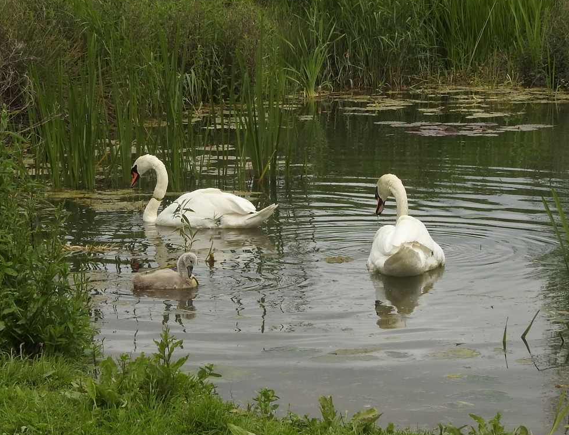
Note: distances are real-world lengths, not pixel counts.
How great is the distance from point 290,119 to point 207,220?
11882 millimetres

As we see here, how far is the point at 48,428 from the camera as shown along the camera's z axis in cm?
659

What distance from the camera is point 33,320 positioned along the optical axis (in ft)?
26.7

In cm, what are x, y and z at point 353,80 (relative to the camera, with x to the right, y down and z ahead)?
(150, -297, 3371)

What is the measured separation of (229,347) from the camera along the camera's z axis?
361 inches

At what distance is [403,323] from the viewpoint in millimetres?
10089

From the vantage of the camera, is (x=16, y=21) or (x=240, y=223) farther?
(x=16, y=21)

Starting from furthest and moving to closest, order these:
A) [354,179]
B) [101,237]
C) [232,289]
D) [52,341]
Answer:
[354,179] > [101,237] > [232,289] > [52,341]

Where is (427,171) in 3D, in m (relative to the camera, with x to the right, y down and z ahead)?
(1.78, -0.58, 19.32)

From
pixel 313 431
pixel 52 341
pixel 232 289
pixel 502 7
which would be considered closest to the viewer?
pixel 313 431

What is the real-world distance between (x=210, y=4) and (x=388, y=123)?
3.90 meters

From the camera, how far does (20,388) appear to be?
7187 millimetres

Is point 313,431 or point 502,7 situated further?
point 502,7

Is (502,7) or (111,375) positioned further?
(502,7)

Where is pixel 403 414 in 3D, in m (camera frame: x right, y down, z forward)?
(0.56, 0.94, 7.37)

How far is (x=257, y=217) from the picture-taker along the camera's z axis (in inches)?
590

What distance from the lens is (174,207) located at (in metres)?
15.4

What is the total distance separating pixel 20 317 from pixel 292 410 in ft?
4.96

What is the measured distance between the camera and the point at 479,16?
32.6 metres

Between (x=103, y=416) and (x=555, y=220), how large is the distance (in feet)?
28.0

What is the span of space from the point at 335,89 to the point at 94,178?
1757 cm

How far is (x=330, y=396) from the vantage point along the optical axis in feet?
22.5

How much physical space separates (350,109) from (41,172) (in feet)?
39.9
